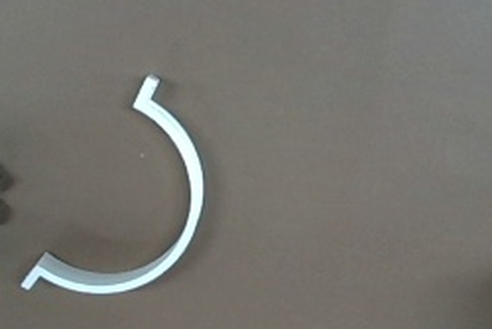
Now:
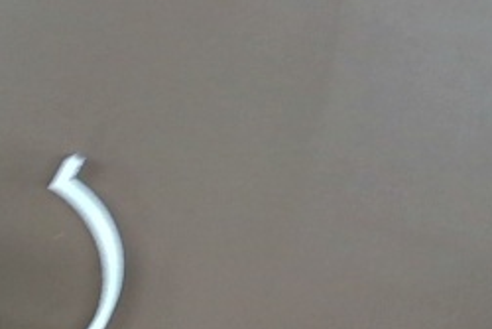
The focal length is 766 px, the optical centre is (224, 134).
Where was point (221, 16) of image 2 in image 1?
out of view
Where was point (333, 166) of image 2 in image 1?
[406, 69]
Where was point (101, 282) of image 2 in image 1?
[186, 195]
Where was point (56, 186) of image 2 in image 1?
[135, 106]
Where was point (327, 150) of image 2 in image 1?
[399, 54]
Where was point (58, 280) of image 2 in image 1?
[145, 197]
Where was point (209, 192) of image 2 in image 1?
[284, 102]
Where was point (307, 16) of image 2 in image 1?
out of view
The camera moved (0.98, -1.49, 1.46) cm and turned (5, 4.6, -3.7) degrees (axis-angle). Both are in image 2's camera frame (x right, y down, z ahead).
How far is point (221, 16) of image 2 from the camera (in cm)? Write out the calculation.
In image 1: out of view, so can't triangulate
Depth: about 56.1 cm
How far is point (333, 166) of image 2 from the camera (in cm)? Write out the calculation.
In image 1: (406, 69)
Lens distortion: small
With the camera's turn undone = (406, 69) rotated by (-5, -4.6, 3.7) degrees = (343, 146)
Shift in y = 146 - 166 = -20 px
Pixels from centre = 146 - 134 = 12 px
Depth = (focal length * move down - pixels from centre * move ahead) / shift = (766 * (-1.49) - 12 * 1.46) / (-20) = (-1141.34 - 17.52) / (-20) = -1158.86 / (-20) = 57.9 cm
